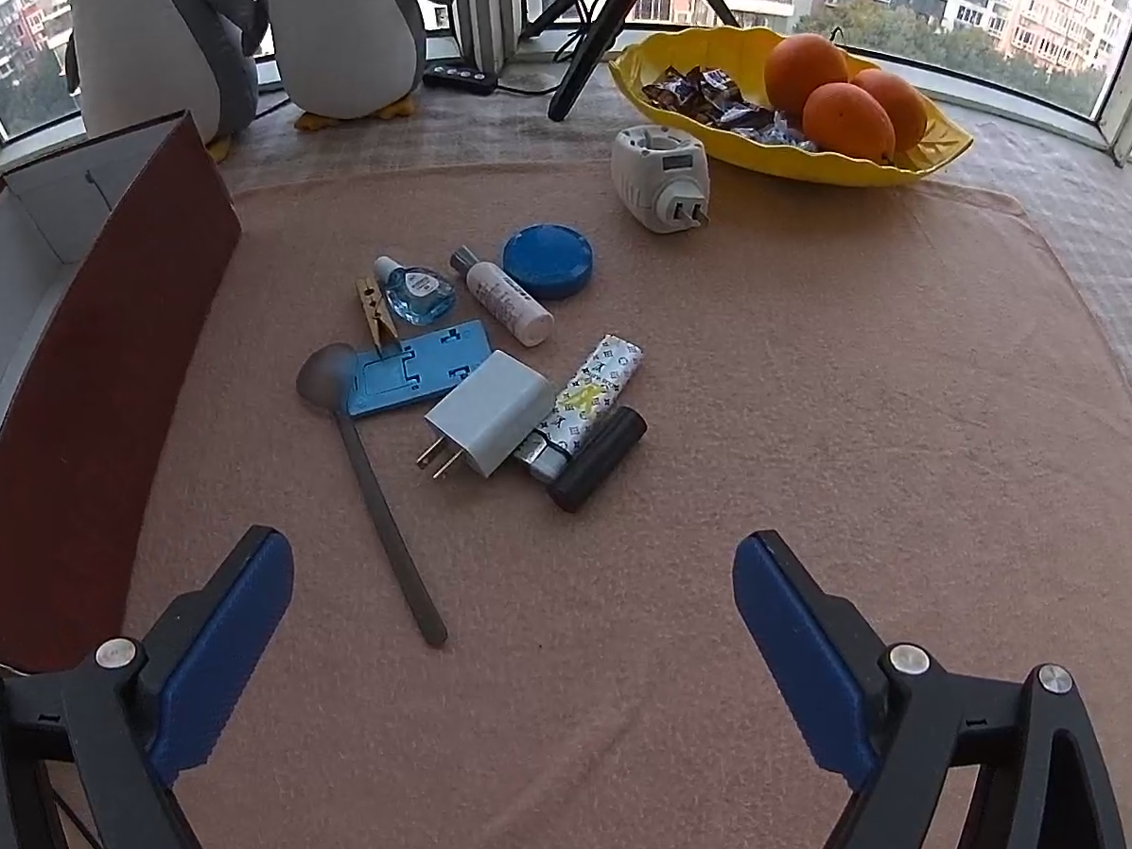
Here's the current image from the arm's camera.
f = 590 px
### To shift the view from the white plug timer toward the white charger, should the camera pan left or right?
left

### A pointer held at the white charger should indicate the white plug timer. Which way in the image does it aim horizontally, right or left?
right

